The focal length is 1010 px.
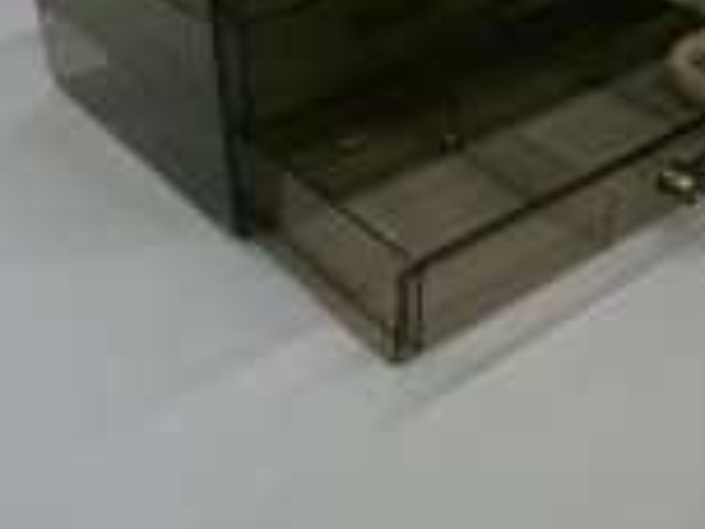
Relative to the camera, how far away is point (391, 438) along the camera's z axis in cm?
23.9

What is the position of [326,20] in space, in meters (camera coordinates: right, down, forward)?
(-0.007, -0.068, 0.284)

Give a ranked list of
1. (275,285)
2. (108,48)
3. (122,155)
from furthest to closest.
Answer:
1. (122,155)
2. (108,48)
3. (275,285)

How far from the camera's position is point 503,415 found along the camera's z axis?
244 mm

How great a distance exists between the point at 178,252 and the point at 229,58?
0.211 feet

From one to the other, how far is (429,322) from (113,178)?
0.450 ft

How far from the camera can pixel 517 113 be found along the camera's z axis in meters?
0.352

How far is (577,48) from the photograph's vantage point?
35.9 centimetres

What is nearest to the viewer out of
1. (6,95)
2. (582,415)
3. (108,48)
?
(582,415)

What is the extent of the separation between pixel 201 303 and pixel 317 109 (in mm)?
67

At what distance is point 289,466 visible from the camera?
233 mm

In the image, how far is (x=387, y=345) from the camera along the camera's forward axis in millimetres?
262

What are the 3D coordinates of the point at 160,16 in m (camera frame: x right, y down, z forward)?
(-0.056, -0.071, 0.292)

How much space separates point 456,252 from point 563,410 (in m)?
0.046

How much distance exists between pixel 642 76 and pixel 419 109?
0.104 metres

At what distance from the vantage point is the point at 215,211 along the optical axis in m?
0.313

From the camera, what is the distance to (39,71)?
415mm

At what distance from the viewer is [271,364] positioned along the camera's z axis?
262 mm

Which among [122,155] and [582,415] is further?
[122,155]

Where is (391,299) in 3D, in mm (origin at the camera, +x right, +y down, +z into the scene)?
(10, 9, 254)

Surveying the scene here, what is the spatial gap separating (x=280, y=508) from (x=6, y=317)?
107 mm

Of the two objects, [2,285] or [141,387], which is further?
[2,285]

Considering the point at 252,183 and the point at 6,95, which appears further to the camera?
the point at 6,95
